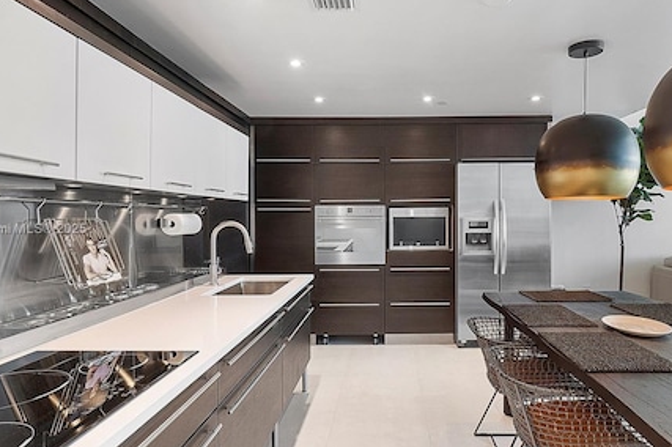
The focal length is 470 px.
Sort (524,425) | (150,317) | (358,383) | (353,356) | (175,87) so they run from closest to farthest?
(524,425), (150,317), (175,87), (358,383), (353,356)

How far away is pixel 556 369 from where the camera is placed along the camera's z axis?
254cm

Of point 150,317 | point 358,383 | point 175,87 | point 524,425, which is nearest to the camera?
point 524,425

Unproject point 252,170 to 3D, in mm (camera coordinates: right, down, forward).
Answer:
(-896, -581, 5325)

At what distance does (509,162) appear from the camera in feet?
15.9

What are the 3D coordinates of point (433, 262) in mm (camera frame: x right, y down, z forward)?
(1104, 433, 5112)

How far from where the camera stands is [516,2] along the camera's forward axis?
2295 millimetres

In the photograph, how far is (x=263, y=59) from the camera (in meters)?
3.28

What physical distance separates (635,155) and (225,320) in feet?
7.28

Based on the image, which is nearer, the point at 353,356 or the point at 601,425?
the point at 601,425

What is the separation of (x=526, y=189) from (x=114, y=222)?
3.88 meters

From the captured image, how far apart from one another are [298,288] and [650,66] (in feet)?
10.0

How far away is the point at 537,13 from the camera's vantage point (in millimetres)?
2414

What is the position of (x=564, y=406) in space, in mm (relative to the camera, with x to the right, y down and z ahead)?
(1064, 854, 2052)

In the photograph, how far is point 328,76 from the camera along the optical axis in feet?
12.0

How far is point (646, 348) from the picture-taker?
6.08ft

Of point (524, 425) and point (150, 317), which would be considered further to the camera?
point (150, 317)

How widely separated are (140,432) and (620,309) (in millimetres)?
2649

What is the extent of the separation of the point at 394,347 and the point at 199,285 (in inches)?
96.5

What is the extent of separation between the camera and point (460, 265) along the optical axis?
492cm

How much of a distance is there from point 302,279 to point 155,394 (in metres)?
2.27

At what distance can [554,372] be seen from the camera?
8.23 feet

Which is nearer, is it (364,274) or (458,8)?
(458,8)
